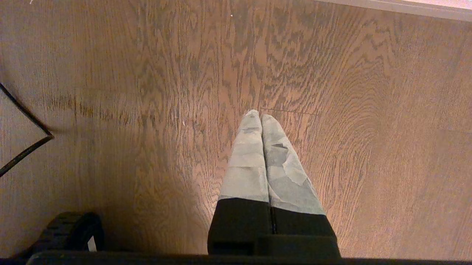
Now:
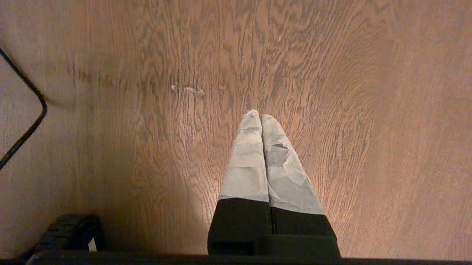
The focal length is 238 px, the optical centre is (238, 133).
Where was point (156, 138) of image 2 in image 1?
[157, 169]
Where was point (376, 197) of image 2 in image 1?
[372, 224]
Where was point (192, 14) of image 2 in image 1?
[191, 51]
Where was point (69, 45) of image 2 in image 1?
[69, 80]
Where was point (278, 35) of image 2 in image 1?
[276, 71]
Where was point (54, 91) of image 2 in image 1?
[56, 125]
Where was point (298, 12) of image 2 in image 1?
[296, 48]
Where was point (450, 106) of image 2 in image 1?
[445, 138]
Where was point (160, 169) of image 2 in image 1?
[160, 198]
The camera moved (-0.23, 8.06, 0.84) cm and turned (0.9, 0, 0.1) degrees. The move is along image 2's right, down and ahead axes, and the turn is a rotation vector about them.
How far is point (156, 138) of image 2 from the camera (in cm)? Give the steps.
In image 1: (157, 169)
Lens distortion: small
Corrected for the turn = (157, 169) rotated by (-0.9, 0, -0.1) degrees = (157, 173)
Parallax in y = 173 - 138 = 35 px
Pixels from centre = 173 - 133 = 40 px
Depth = (focal length × move down - pixels from centre × move ahead) / parallax = (238 × 8.06 - 40 × 0.84) / 35 = (1918.28 - 33.6) / 35 = 1884.68 / 35 = 53.8 cm
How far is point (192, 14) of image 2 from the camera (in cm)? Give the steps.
In image 1: (191, 51)
Lens distortion: small
Corrected for the turn = (191, 51) rotated by (-0.9, 0, -0.1) degrees = (191, 55)
Parallax in y = 55 - 14 = 41 px
Pixels from centre = 55 - 133 = -78 px
Depth = (focal length × move down - pixels from centre × move ahead) / parallax = (238 × 8.06 - (-78) × 0.84) / 41 = (1918.28 - (-65.52)) / 41 = 1983.8 / 41 = 48.4 cm
